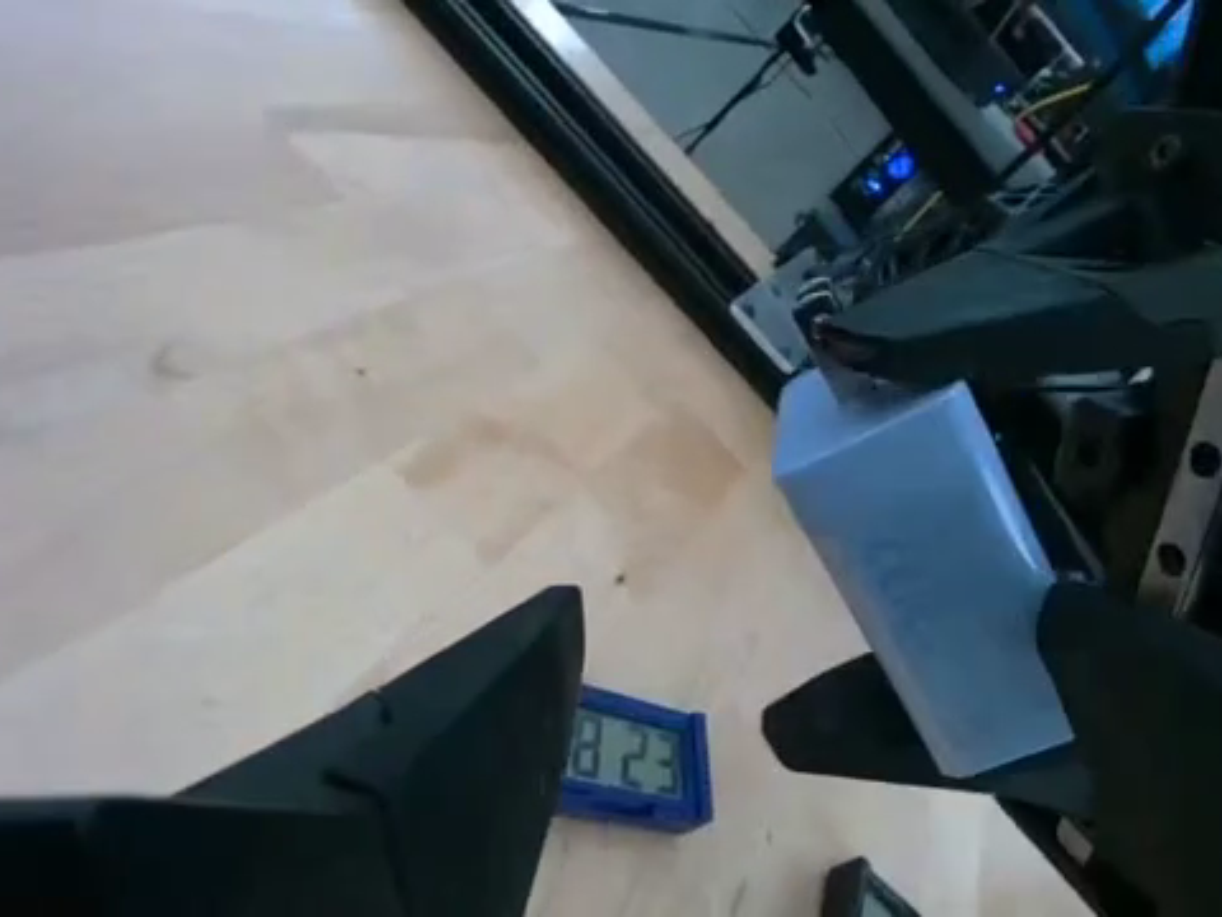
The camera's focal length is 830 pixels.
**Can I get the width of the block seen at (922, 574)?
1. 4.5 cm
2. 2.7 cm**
2

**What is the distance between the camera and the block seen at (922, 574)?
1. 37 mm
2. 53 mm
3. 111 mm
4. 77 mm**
3

